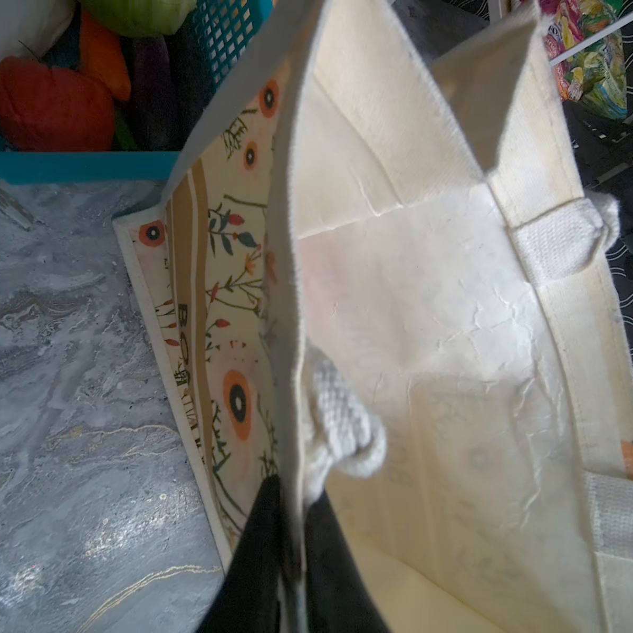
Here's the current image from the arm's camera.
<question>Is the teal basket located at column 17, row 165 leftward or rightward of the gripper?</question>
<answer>Left!</answer>
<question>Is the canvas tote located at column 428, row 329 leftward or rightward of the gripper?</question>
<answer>Right!</answer>
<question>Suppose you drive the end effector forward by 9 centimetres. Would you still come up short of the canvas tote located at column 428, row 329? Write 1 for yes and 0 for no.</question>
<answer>1</answer>
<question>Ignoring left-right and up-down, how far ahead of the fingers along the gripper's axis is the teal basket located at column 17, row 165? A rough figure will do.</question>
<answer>Something like 6 inches.</answer>
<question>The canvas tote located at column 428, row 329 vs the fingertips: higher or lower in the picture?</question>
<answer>In the picture, the canvas tote located at column 428, row 329 appears higher than the fingertips.</answer>
